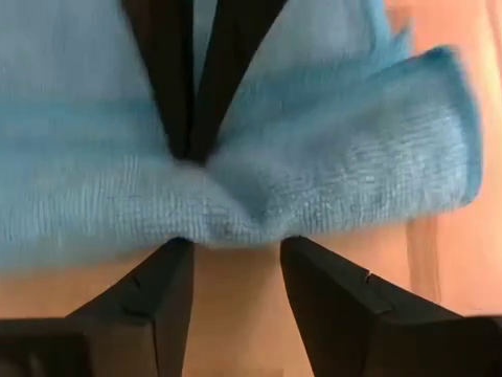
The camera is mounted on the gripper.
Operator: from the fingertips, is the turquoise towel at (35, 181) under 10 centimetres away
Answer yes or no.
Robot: yes
